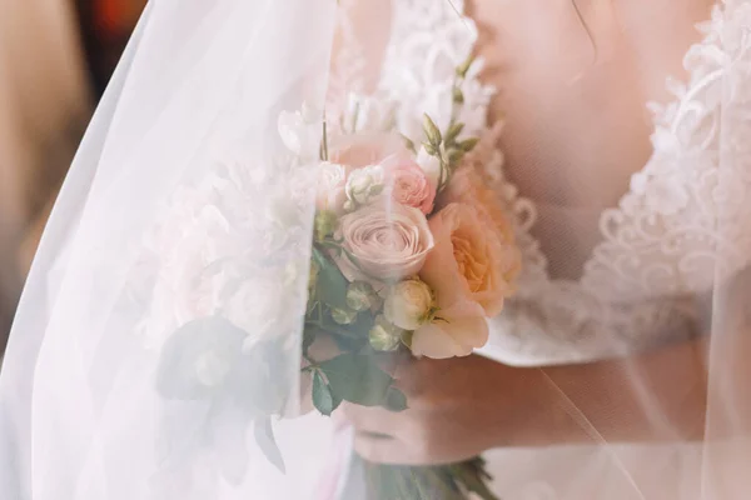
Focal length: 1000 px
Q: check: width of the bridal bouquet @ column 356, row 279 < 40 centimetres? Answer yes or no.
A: Yes
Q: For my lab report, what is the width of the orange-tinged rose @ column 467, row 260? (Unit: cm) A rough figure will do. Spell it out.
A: Seven centimetres
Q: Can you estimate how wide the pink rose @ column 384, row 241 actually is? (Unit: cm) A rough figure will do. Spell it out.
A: Five centimetres
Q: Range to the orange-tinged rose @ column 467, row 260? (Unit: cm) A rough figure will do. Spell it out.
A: Fifty-seven centimetres
